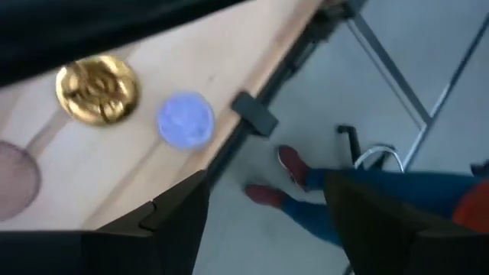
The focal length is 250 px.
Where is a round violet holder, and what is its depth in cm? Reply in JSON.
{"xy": [186, 121], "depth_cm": 22.1}
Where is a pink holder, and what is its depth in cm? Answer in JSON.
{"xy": [15, 182], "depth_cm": 20.2}
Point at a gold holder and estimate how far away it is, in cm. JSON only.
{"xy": [97, 88], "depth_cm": 21.1}
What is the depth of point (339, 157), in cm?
132.1
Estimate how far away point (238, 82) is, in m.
0.276
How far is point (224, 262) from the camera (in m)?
1.150
